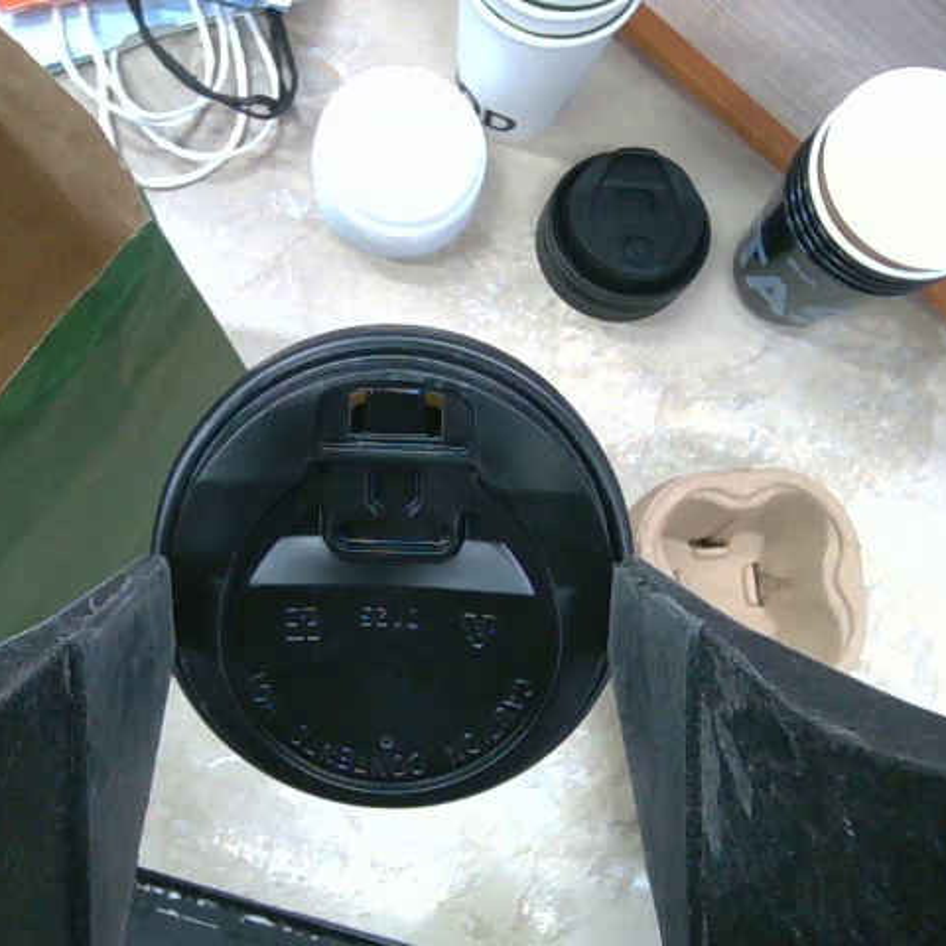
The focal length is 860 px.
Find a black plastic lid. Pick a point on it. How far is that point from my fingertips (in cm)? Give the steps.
Where the fingertips would meet: pixel (393, 574), depth ≈ 15.0 cm
Black plastic lid: pixel (627, 225), depth ≈ 44.2 cm
Ahead = object depth - fingertip depth = 44.2 - 15.0 = 29.2 cm
Right of the fingertips ≈ 11.8 cm
Down from the fingertips ≈ -15.1 cm
Straight-line distance = sqrt(ahead^2 + right^2 + down^2) = sqrt(29.2^2 + 11.8^2 + (-15.1)^2) = 34.9 cm
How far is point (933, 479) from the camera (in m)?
0.473
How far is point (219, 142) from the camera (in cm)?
47.6
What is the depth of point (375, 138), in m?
0.434
